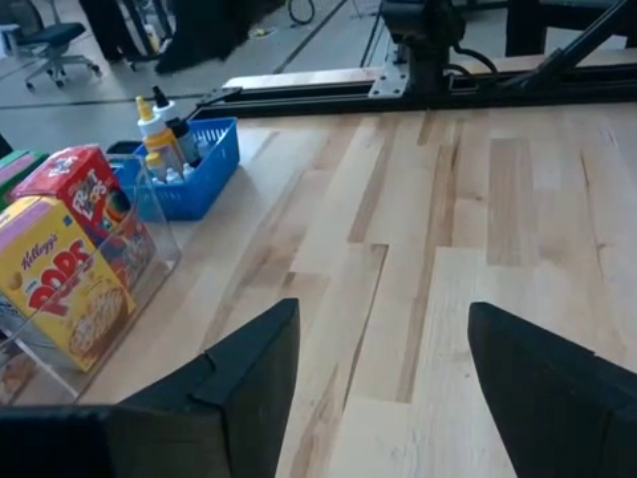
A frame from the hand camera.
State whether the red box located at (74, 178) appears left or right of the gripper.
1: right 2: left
2
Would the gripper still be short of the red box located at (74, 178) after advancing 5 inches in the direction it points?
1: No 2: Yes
2
